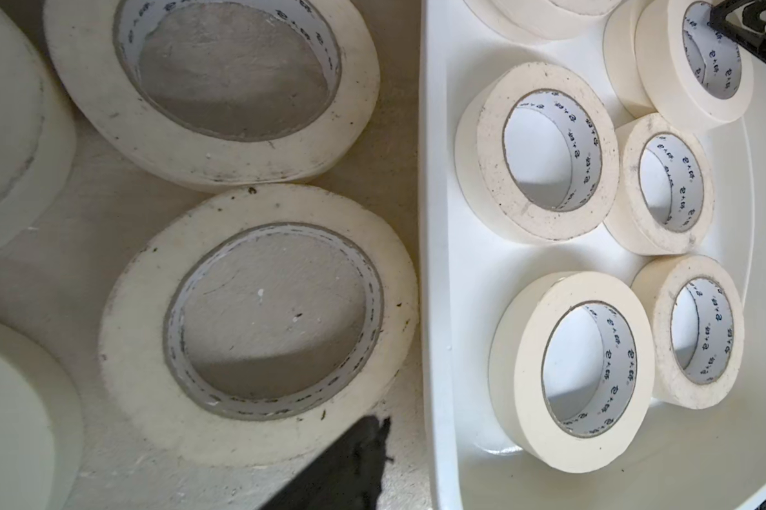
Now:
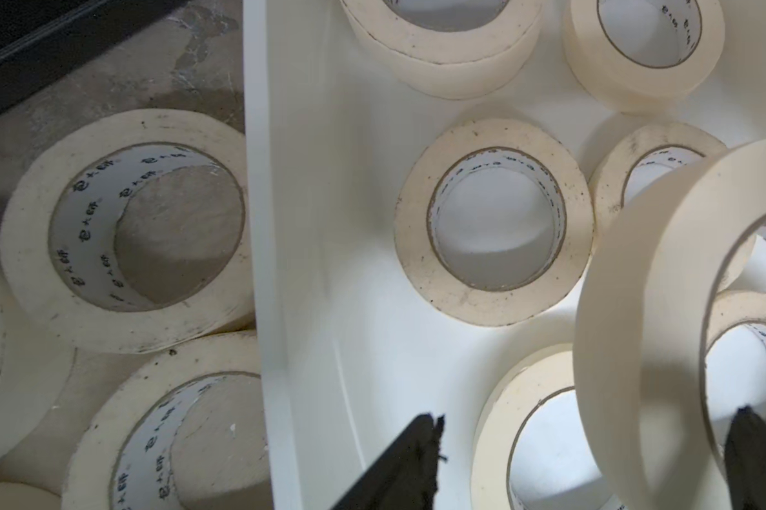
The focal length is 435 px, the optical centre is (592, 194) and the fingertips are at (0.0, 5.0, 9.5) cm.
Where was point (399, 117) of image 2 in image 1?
[475, 38]
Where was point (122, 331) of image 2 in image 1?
[197, 153]
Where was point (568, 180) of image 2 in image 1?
[606, 136]
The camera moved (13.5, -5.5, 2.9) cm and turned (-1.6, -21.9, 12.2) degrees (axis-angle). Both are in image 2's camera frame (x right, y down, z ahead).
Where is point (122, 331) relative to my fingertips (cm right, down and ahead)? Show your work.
Match in image 1: (197, 153)
Lens distortion: small
Without the rotation = (197, 153) rotated by (1.6, 21.9, -12.2) degrees = (429, 202)
Parallax in x = 429 - 122 = 307 px
Pixels from centre = 429 - 592 = -163 px
Depth = (focal length × move right - pixels from centre × move ahead) / parallax = (435 × 13.5 - (-163) × 2.9) / 307 = (5872.5 - (-472.7)) / 307 = 6345.2 / 307 = 20.7 cm
Right of the camera ≈ -22.5 cm
Down from the camera ≈ 6.1 cm
From the fingertips = (right, down, depth) - fingertips = (-22.5, 6.1, 20.7) - (0.0, 5.0, 9.5) = (-22.5, 1.1, 11.2) cm
Is that point where the fingertips would close? no
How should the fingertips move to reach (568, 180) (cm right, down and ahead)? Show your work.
Match in image 1: (606, 136)
Lens distortion: small
Without the rotation = (606, 136) rotated by (1.6, 21.9, -12.2) degrees = (767, 97)
Parallax in x = 767 - 568 = 199 px
Pixels from centre = 767 - 592 = 175 px
Depth = (focal length × move right - pixels from centre × move ahead) / parallax = (435 × 13.5 - 175 × 2.9) / 199 = (5872.5 - 507.5) / 199 = 5365 / 199 = 27.0 cm
Right of the camera = (x - centre x) × depth / focal length = (568 - 592) × 27.0 / 435 = -1.5 cm
Down from the camera = (y - centre y) × depth / focal length = (180 - 194) × 27.0 / 435 = -0.9 cm
From the fingertips = (right, down, depth) - fingertips = (-1.5, -0.9, 27.0) - (0.0, 5.0, 9.5) = (-1.5, -5.9, 17.5) cm
Is that point where the fingertips would close? no
